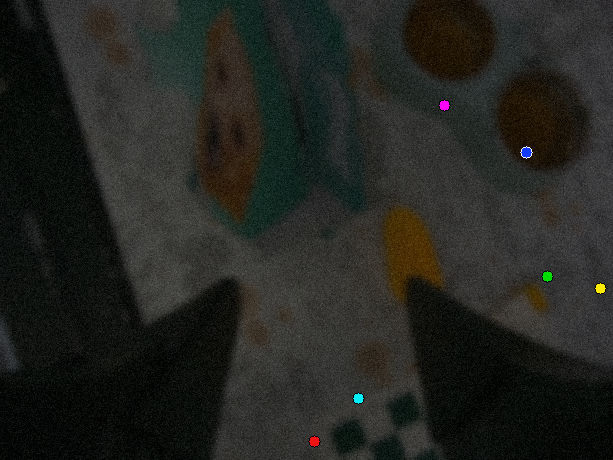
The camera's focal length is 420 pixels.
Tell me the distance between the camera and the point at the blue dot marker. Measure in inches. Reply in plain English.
In camera coordinates, the point at the blue dot marker has a depth of 20.2 inches.
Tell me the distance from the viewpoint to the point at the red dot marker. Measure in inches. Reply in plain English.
In this image, the depth of the point at the red dot marker is roughly 19.0 inches.
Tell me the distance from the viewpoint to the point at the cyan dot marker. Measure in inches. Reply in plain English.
In camera coordinates, the point at the cyan dot marker has a depth of 19.3 inches.
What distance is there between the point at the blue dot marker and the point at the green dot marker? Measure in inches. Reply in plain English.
In the real scene, the point at the blue dot marker and the point at the green dot marker are separated by 6.5 inches, point to point.
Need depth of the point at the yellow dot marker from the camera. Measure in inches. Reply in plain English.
The point at the yellow dot marker appears at a camera distance of 21.0 inches.
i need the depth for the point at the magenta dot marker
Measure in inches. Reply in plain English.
In camera coordinates, the point at the magenta dot marker has a depth of 19.4 inches.
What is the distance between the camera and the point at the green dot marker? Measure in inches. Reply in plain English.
The photo places the point at the green dot marker at a depth of 20.7 inches.
